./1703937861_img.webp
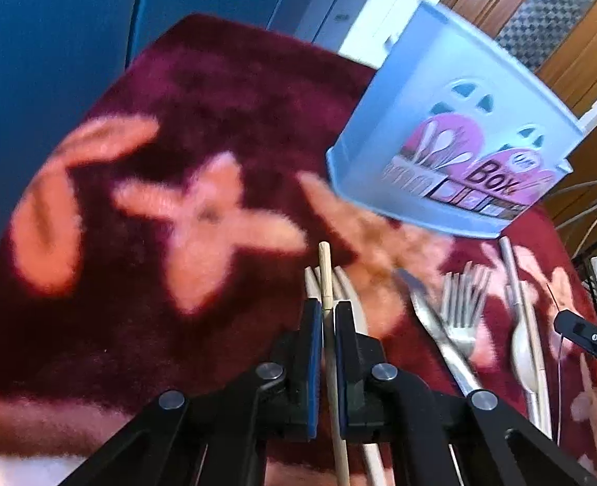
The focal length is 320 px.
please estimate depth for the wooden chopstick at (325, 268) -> The distance from the camera to the wooden chopstick at (325, 268) comes out to 144 mm.
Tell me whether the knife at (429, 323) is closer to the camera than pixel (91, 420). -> no
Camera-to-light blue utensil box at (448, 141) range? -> The depth of the light blue utensil box at (448, 141) is 169 mm.
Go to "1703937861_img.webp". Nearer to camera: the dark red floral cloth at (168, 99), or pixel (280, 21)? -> Between the dark red floral cloth at (168, 99) and pixel (280, 21), the one more in the foreground is the dark red floral cloth at (168, 99).
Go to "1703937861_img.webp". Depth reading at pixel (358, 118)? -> The range from the camera to pixel (358, 118) is 206 mm.
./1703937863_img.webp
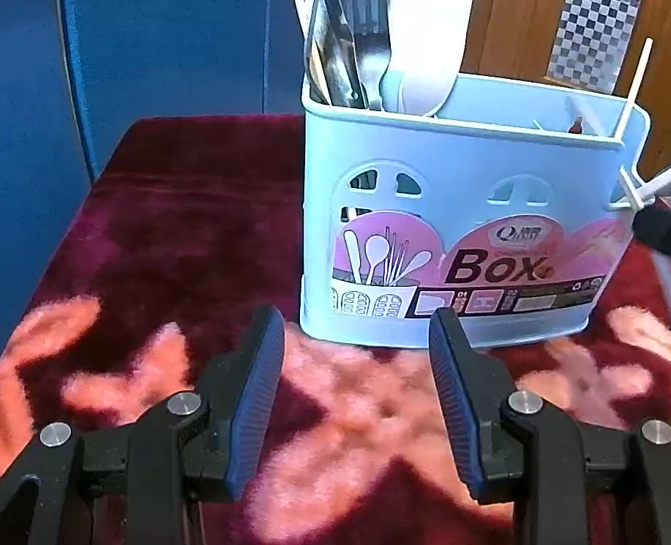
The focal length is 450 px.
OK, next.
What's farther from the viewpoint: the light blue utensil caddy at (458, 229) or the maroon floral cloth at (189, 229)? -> Checking the light blue utensil caddy at (458, 229) against the maroon floral cloth at (189, 229), the farther from the camera turns out to be the maroon floral cloth.
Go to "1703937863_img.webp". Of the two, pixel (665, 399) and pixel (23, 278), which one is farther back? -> Between pixel (665, 399) and pixel (23, 278), the one lying at greater depth is pixel (23, 278).
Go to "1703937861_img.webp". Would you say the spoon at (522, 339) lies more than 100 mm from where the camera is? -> yes
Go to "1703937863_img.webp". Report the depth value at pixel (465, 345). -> The range from the camera to pixel (465, 345) is 99 mm.
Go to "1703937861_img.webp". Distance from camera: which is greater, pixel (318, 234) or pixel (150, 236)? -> Given pixel (318, 234) and pixel (150, 236), the farther one from the lens is pixel (318, 234).
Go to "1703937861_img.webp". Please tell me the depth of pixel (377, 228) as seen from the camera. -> In camera coordinates, pixel (377, 228) has a depth of 208 mm.
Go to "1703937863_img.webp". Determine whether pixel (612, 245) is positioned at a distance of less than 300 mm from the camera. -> yes
